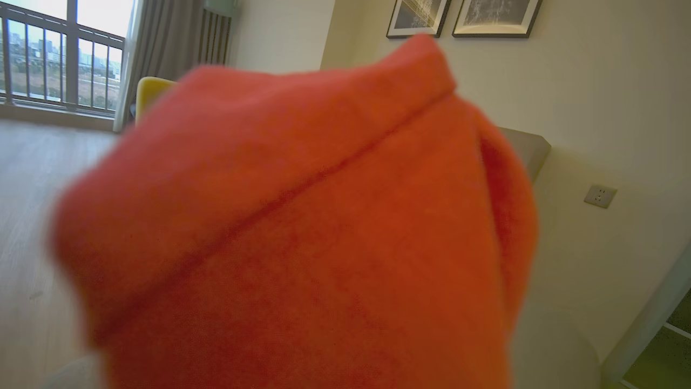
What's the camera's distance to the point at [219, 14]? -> 3.10 meters.
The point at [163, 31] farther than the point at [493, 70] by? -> 1.28 meters.
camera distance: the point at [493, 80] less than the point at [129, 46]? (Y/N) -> Y.
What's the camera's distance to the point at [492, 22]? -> 1.58 meters.
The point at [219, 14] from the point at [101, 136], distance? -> 1.88 meters.
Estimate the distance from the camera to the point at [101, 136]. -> 2.57 meters.
